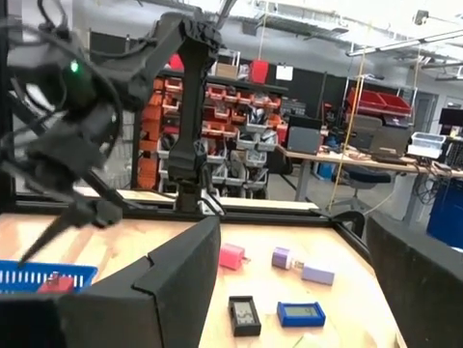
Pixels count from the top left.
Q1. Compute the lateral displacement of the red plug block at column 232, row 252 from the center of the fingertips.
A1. Approximately 2.5 inches left.

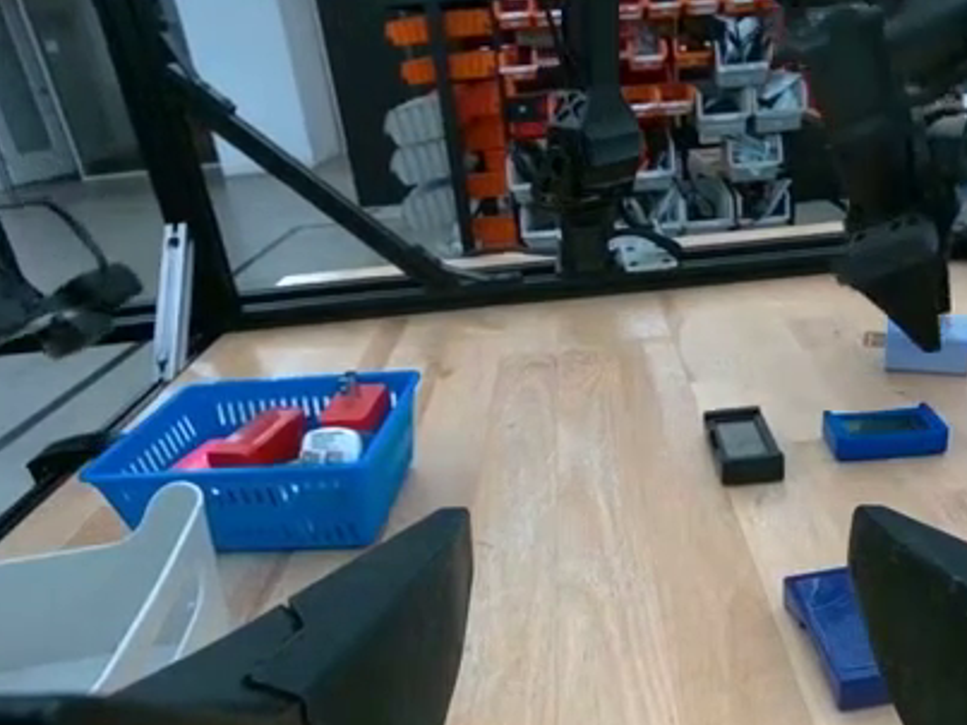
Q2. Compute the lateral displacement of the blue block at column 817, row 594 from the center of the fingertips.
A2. Approximately 3.3 inches right.

